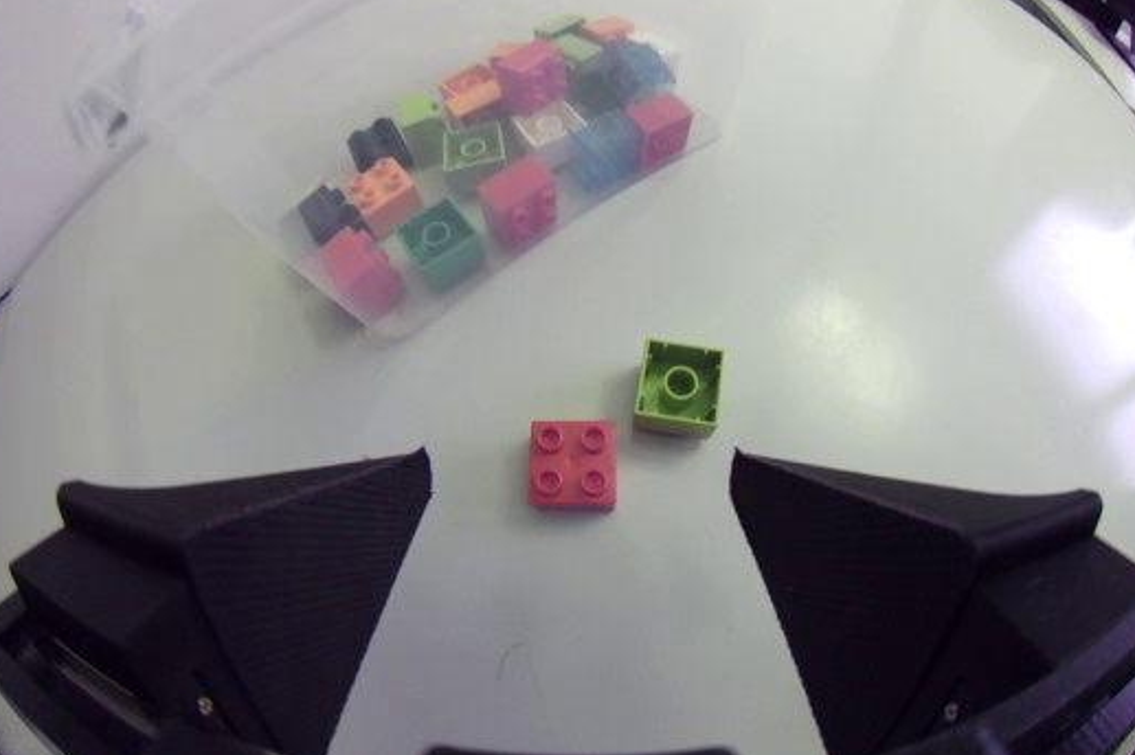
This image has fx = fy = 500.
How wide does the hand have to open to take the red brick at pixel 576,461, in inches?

My estimate is 1.3 inches.

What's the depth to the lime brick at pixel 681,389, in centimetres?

That's 19.4 centimetres.

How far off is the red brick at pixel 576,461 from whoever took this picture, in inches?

I'd say 7.0 inches.

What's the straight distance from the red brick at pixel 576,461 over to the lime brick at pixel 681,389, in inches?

It's about 2.0 inches.

